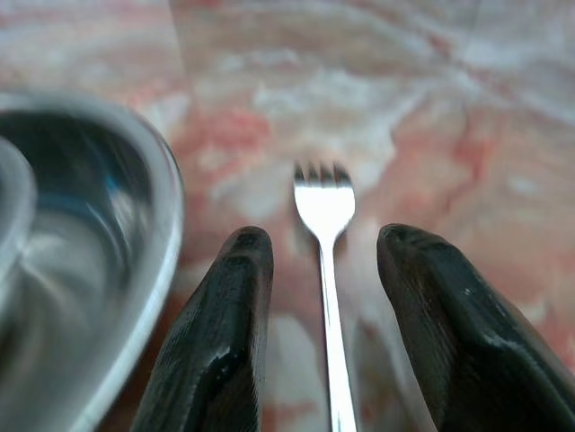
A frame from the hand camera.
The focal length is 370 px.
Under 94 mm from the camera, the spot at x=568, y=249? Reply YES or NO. NO
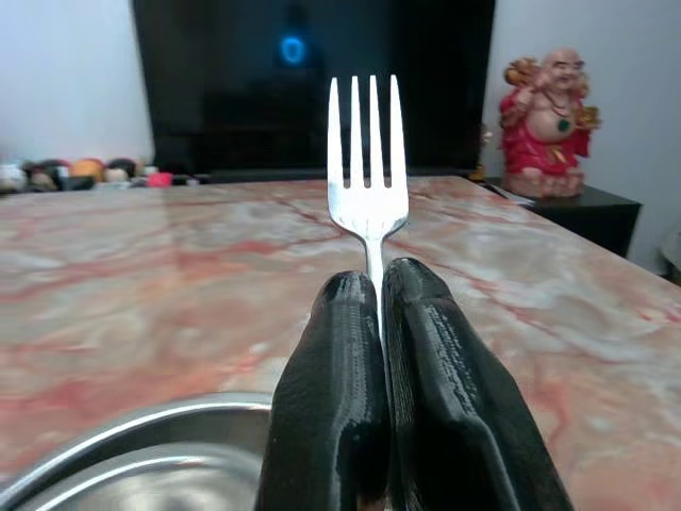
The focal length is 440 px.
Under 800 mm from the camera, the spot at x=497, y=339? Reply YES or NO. YES
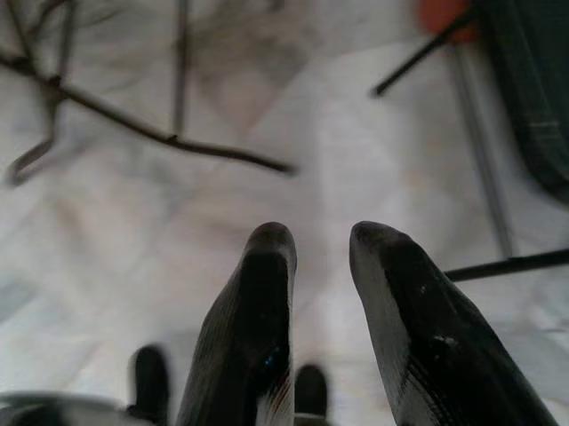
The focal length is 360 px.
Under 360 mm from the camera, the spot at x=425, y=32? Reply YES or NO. NO
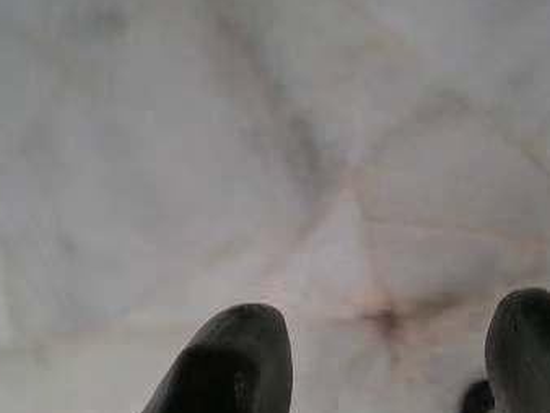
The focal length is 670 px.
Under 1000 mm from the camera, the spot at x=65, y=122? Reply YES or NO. YES
